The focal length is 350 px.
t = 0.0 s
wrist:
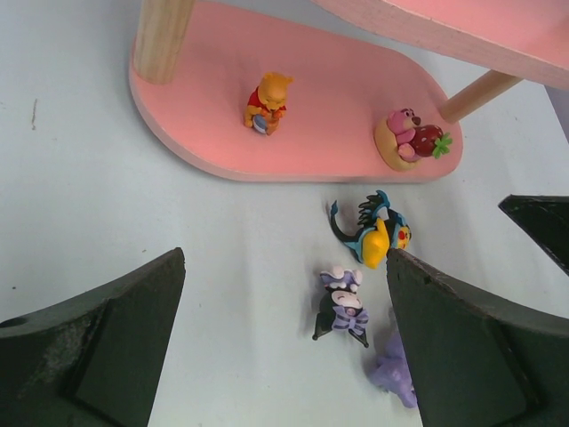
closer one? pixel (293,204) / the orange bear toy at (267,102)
the orange bear toy at (267,102)
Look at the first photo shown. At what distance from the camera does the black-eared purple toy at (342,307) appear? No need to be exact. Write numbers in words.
two hundred seventy-three millimetres
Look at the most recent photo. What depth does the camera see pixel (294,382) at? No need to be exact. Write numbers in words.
two hundred sixty-six millimetres
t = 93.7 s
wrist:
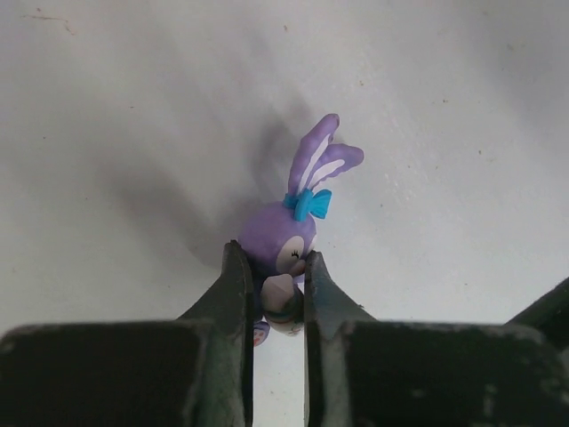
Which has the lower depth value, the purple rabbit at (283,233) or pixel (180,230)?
the purple rabbit at (283,233)
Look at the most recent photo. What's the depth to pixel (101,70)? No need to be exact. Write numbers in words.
one hundred thirty-seven millimetres
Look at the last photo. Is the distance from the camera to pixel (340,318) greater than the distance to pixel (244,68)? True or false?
false
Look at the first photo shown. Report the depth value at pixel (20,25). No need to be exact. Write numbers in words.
two hundred fifty-seven millimetres
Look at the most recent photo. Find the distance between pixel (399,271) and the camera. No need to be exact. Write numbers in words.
one hundred eighty-four millimetres
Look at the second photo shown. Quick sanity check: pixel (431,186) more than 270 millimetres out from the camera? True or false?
false
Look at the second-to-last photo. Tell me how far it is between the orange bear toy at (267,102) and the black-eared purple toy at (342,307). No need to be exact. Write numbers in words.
one hundred sixty-nine millimetres
